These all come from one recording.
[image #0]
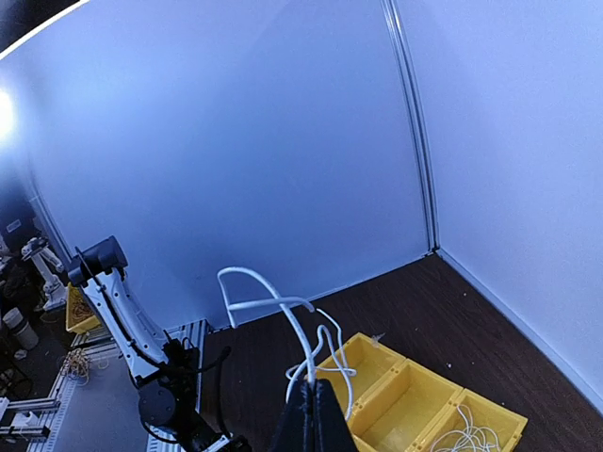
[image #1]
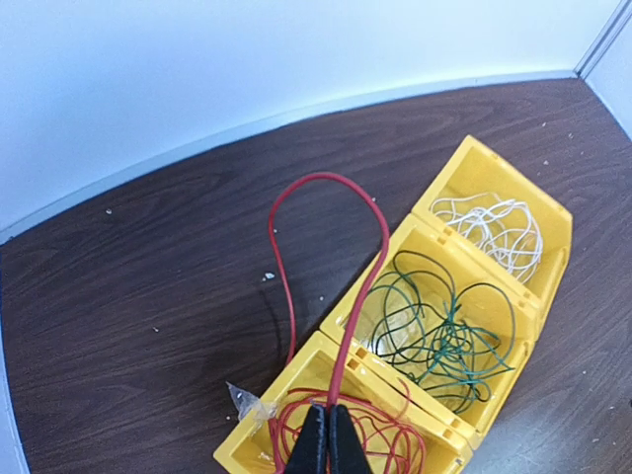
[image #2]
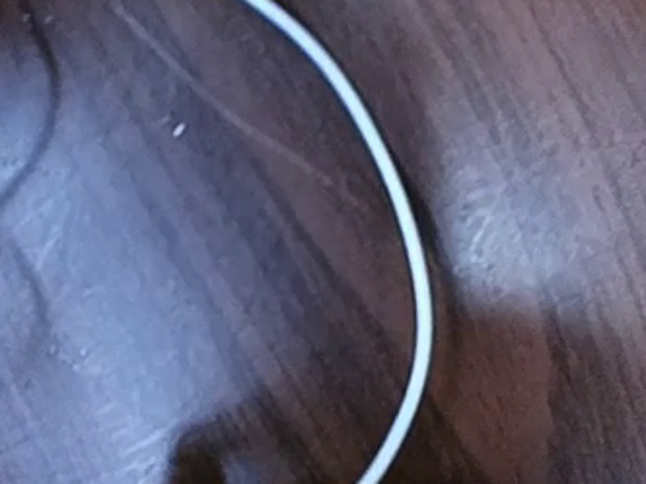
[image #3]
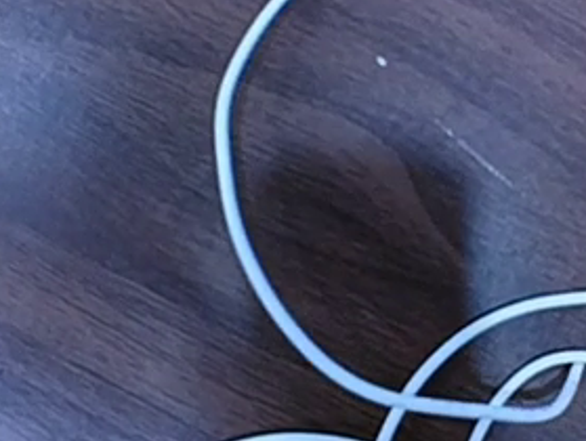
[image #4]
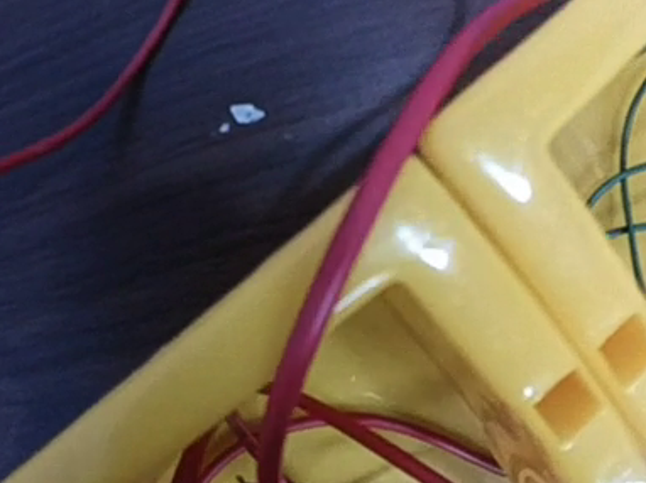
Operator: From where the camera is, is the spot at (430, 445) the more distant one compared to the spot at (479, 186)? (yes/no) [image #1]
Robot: no
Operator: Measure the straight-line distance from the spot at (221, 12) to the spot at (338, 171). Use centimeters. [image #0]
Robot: 48.3 cm
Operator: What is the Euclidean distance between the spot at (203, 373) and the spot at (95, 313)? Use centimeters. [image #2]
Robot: 2.0 cm
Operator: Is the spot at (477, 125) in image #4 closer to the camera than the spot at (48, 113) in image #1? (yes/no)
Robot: yes
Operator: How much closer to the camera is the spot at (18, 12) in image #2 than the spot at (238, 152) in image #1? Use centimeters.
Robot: 26.9 cm
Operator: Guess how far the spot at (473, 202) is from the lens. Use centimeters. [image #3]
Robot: 11.3 cm
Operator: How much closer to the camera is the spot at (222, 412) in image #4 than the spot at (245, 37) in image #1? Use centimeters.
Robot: 22.1 cm
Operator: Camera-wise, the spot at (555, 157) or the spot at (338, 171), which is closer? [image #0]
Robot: the spot at (555, 157)
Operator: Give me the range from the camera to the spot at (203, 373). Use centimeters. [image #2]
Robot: 10.3 cm
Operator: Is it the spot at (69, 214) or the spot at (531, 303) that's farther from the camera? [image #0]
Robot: the spot at (69, 214)
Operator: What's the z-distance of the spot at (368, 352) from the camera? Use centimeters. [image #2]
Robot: 10.0 cm
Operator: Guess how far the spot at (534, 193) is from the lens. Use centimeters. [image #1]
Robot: 28.1 cm
